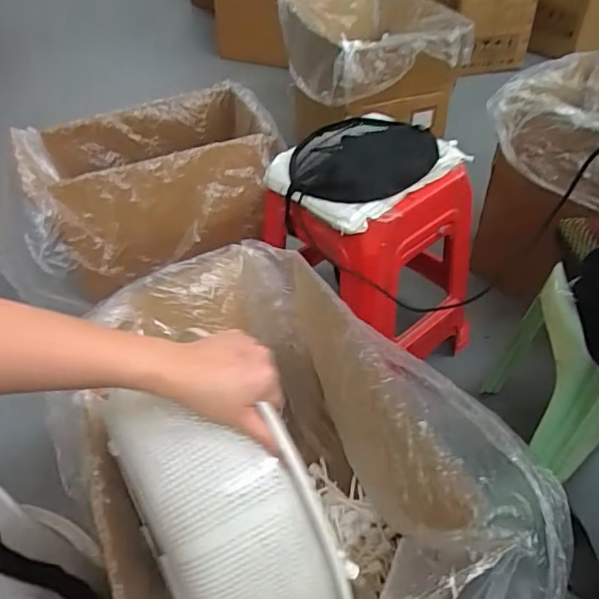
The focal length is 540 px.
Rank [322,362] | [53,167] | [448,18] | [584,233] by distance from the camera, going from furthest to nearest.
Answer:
[448,18], [53,167], [584,233], [322,362]

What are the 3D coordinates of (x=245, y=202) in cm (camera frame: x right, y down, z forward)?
(-11.0, -19.7, 109.7)

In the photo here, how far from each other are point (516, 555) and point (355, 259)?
0.505 meters

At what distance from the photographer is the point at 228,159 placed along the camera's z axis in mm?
1032

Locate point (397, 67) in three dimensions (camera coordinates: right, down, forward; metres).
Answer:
(0.233, -0.550, 1.277)

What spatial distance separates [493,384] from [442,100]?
0.827 m

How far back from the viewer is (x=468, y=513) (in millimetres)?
489

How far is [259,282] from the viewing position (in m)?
0.798

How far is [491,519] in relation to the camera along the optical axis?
18.95 inches

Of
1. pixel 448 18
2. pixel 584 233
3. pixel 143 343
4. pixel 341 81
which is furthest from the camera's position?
pixel 448 18

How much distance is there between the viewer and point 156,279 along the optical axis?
730 millimetres

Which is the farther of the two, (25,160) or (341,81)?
(341,81)

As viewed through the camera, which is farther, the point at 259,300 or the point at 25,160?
the point at 25,160

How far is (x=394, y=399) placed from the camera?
1.888ft

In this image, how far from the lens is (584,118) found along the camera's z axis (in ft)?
3.111

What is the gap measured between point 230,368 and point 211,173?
710 mm

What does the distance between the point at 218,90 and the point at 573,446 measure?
0.977m

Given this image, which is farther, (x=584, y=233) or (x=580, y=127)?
(x=580, y=127)

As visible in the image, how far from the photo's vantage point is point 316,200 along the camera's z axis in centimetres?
87.1

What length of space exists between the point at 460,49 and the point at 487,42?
0.867 meters

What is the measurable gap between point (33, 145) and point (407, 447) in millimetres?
1028

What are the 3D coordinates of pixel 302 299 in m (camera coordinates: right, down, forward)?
(0.005, 0.000, 0.767)

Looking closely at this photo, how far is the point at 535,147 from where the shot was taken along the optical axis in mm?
1031
